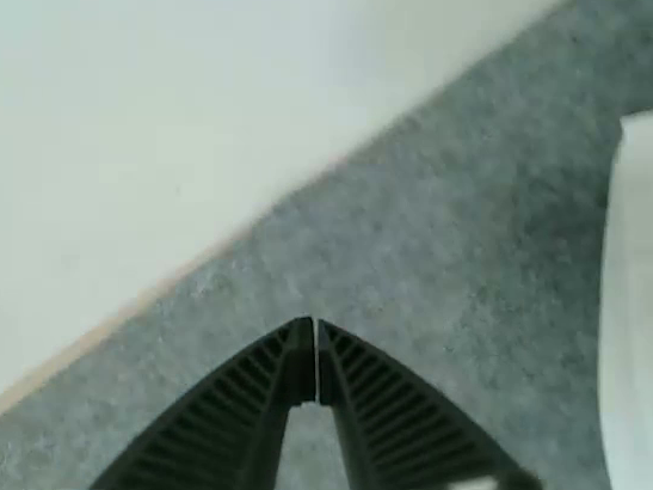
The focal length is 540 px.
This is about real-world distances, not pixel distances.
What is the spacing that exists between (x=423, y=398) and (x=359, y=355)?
0.070ft

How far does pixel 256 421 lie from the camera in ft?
0.32

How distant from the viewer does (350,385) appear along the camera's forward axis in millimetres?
110

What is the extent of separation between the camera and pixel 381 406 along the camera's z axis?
0.333 ft

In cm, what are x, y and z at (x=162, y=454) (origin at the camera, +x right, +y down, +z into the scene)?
(-2.6, 3.4, 8.9)

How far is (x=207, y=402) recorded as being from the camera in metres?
0.10

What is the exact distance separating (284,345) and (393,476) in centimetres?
4.3

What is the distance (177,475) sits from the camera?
0.277ft

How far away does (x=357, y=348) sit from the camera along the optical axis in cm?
12.2

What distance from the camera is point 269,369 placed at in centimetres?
11.4

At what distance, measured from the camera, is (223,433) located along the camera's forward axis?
0.09 m

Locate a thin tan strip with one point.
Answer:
(143, 301)

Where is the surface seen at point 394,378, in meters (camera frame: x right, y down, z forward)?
(0.014, 0.027, 0.110)

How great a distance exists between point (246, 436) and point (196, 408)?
1.2 centimetres
